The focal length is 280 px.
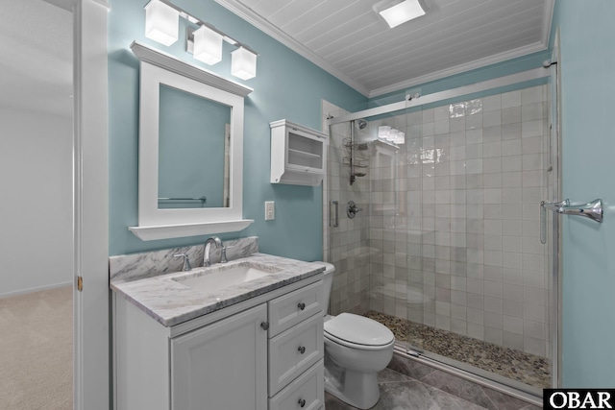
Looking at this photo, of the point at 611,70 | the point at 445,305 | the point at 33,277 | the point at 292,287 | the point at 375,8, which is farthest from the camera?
the point at 33,277

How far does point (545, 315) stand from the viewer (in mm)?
2146

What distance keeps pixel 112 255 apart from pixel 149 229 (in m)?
0.18

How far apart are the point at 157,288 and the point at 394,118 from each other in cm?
217

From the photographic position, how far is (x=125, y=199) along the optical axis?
50.2 inches

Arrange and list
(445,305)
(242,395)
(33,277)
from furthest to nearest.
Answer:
(33,277) > (445,305) > (242,395)

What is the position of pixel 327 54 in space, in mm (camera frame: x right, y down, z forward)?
(166, -1273, 2332)

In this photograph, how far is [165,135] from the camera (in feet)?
4.65

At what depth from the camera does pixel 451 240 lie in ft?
8.11

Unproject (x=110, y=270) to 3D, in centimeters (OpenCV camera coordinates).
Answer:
(-86, 28, 121)

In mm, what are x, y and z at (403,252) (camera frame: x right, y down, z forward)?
(900, 443, 2602)

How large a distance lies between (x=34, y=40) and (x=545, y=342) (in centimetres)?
460

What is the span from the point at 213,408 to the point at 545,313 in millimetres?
2485

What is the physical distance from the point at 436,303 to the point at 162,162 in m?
2.43

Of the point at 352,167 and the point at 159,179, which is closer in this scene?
the point at 159,179

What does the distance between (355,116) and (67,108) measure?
3.85 meters

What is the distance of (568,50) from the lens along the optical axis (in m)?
1.25

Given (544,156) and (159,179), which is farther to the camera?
(544,156)

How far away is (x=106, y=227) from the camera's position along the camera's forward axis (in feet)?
3.97

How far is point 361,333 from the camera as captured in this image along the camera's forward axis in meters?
1.79

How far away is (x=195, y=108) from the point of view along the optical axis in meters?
1.54

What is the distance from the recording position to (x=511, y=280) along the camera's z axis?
229 centimetres

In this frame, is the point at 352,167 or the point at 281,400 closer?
the point at 281,400
